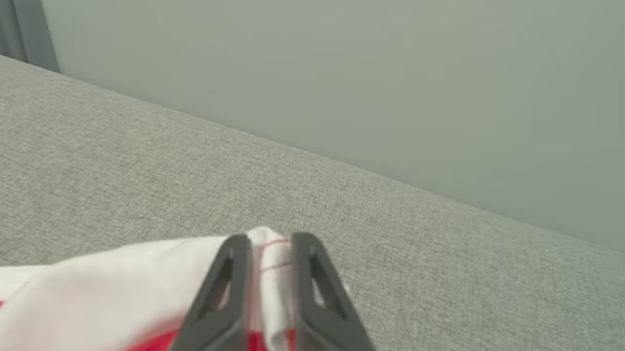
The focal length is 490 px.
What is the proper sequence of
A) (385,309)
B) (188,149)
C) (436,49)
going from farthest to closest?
(436,49)
(188,149)
(385,309)

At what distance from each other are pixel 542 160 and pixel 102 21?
51.6cm

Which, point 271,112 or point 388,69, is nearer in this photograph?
point 388,69

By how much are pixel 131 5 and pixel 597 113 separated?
0.49m

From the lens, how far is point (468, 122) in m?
0.52

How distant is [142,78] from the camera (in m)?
0.61

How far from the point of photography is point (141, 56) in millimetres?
585

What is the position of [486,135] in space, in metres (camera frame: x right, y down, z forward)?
(0.176, -0.040, 0.523)

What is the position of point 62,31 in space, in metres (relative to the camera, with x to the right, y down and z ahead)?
(-0.320, -0.185, 0.597)

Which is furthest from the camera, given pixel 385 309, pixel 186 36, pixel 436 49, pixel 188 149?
pixel 186 36

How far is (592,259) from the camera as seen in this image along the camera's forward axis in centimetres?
23.8

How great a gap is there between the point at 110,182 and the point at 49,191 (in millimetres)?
24

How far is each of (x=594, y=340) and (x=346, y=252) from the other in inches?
4.07

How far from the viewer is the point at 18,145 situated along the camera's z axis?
19.5 centimetres

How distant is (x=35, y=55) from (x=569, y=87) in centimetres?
62.0

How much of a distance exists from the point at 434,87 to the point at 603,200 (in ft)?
0.70

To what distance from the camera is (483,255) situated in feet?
0.72

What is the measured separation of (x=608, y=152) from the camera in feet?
1.63

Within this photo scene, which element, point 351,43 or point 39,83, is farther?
point 351,43

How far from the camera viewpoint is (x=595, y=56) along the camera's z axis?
44.6cm

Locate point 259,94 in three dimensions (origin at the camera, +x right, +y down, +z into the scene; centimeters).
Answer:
(-6.4, -9.4, 57.3)

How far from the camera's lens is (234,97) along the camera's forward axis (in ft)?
1.93

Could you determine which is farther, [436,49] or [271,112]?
[271,112]
